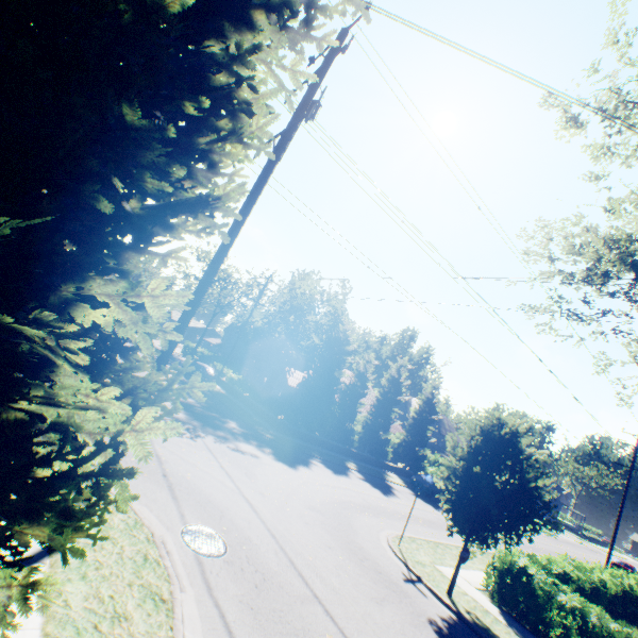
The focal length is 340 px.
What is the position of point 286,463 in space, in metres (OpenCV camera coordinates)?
(-1.74, 7.64, 18.11)

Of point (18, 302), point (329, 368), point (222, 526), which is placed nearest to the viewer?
point (18, 302)

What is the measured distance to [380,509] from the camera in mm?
17964

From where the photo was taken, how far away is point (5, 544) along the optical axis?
227cm

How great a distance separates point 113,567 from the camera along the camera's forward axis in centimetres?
567

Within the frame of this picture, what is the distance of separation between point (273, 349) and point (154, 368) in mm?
26375

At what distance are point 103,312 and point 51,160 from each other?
1.29 m

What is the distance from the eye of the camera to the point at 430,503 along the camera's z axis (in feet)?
88.7

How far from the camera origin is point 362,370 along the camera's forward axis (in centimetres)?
3249

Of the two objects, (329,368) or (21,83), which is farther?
(329,368)

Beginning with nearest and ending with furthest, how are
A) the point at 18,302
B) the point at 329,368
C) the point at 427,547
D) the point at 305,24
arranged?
the point at 18,302
the point at 305,24
the point at 427,547
the point at 329,368

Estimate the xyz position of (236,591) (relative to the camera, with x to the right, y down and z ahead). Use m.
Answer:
(-1.62, 5.35, 6.72)

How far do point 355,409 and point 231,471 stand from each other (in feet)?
61.8

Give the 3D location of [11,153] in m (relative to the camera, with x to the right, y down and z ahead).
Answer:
(-2.07, -1.11, 2.22)

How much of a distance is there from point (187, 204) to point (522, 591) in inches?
621

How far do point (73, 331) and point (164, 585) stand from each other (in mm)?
5167

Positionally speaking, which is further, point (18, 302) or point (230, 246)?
point (230, 246)

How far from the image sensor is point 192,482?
10468 millimetres

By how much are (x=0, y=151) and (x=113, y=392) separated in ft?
6.05

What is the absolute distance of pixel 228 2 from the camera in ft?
11.5

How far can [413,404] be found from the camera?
7016 centimetres

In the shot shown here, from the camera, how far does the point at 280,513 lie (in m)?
11.4

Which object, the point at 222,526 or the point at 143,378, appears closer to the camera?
the point at 143,378
